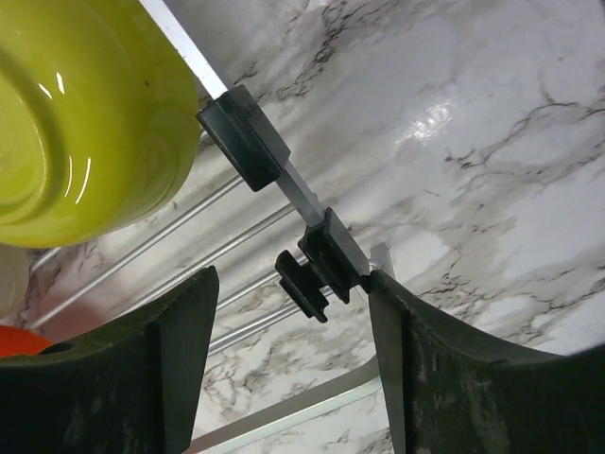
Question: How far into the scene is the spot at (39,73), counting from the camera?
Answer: 0.113 m

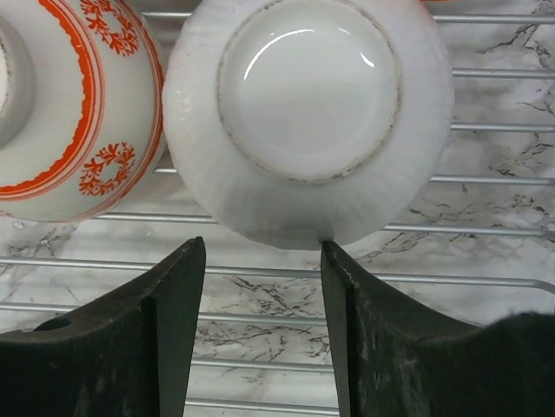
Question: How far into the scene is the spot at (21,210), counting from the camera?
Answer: 0.156 m

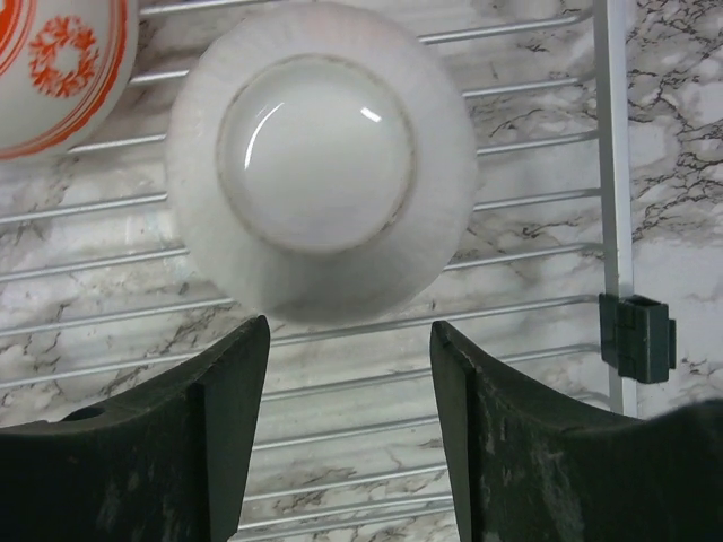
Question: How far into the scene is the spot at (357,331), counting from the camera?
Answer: 0.243 m

